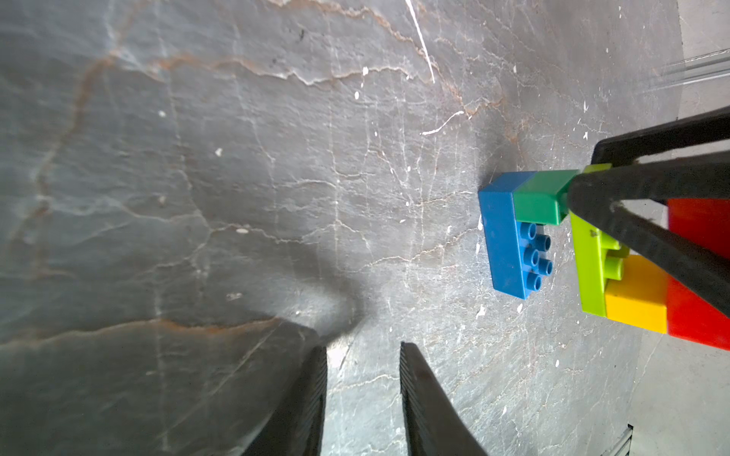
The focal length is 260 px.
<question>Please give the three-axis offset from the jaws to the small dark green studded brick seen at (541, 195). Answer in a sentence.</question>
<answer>The displacement from the fingertips to the small dark green studded brick seen at (541, 195) in the end-effector frame is 84 mm to the right, 43 mm up and 50 mm forward.</answer>
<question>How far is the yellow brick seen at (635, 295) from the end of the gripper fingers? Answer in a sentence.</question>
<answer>The yellow brick seen at (635, 295) sits 125 mm from the gripper's fingertips.</answer>
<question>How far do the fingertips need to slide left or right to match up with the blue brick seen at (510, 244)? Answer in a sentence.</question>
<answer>Taken left-right from the claw, the blue brick seen at (510, 244) is located 82 mm to the right.</answer>
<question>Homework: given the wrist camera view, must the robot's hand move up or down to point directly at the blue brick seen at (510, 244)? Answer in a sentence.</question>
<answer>In image space, the end effector points at the blue brick seen at (510, 244) after moving up.</answer>
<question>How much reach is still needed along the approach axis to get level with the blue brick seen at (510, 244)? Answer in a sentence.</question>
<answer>Ignoring sideways offset, the blue brick seen at (510, 244) is ahead of the fingertips along the tool axis by 58 mm.</answer>
